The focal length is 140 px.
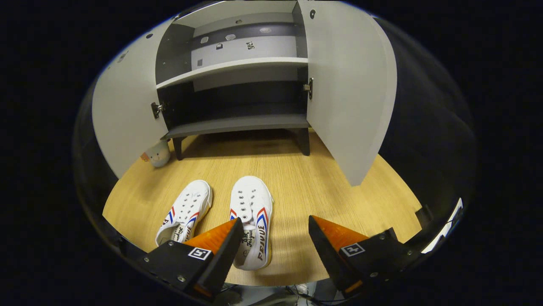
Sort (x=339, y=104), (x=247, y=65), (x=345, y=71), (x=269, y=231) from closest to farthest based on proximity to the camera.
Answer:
(x=345, y=71)
(x=339, y=104)
(x=269, y=231)
(x=247, y=65)

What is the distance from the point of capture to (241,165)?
41.2 cm

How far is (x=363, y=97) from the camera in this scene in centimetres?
11.9

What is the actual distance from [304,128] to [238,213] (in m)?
0.33

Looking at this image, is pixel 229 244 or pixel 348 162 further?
pixel 348 162

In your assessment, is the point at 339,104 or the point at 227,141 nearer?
the point at 339,104

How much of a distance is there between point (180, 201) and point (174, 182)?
0.15 metres

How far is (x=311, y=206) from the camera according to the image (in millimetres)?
277

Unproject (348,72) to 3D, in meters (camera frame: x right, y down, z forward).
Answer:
(0.107, -0.133, 0.131)

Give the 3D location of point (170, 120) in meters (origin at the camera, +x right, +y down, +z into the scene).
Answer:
(-0.403, -0.161, 0.404)

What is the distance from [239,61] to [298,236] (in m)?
0.48

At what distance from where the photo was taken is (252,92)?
1.886 feet

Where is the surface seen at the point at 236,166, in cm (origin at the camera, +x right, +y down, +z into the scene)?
(-11.0, 3.7, 40.9)

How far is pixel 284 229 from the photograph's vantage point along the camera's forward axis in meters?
0.23

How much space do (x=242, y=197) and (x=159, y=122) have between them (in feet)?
1.32

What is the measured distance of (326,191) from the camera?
12.09 inches

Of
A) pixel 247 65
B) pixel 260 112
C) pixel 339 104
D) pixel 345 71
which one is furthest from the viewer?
pixel 260 112

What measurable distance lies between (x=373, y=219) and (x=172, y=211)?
17.96 inches

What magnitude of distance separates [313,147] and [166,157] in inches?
23.23

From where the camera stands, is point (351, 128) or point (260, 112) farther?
point (260, 112)

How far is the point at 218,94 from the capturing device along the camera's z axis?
564 millimetres

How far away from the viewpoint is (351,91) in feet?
0.46

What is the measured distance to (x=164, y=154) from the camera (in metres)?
0.41
